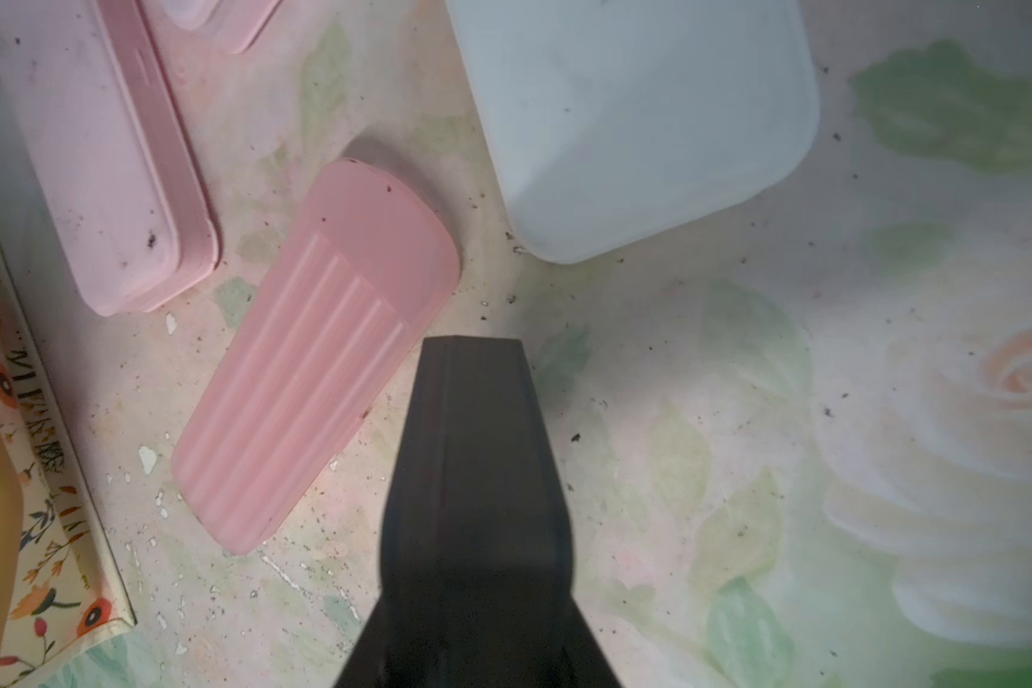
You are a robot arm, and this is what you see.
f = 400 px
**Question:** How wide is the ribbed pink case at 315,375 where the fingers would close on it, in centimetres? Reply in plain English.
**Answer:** The physical width of the ribbed pink case at 315,375 comes out to 7.9 cm.

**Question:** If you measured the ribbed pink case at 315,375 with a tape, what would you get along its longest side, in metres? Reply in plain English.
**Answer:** Along its longest axis, the ribbed pink case at 315,375 measures 0.224 m.

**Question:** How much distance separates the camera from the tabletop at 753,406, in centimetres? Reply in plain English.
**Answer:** Relative to the camera, the tabletop at 753,406 sits at a depth of 14.4 cm.

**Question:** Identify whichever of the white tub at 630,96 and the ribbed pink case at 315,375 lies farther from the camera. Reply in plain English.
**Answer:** Seen from the camera, of the white tub at 630,96 and the ribbed pink case at 315,375 the further one is the ribbed pink case.

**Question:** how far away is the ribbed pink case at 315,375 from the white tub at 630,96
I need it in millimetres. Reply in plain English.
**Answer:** The segment joining the white tub at 630,96 and the ribbed pink case at 315,375 has a length of 163 mm.

